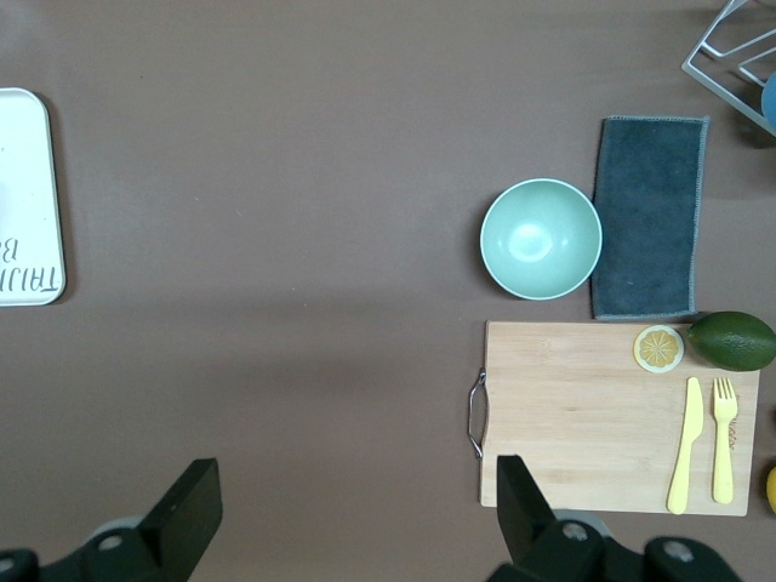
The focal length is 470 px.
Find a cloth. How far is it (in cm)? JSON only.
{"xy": [650, 218], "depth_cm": 55.5}
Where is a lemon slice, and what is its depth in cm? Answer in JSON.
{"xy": [660, 351], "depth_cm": 56.0}
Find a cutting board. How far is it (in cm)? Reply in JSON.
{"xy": [581, 411], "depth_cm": 57.4}
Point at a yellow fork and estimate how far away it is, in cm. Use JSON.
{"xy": [723, 438], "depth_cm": 56.9}
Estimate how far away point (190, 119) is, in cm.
56.9
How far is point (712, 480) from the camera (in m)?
0.576
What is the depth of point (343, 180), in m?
0.568
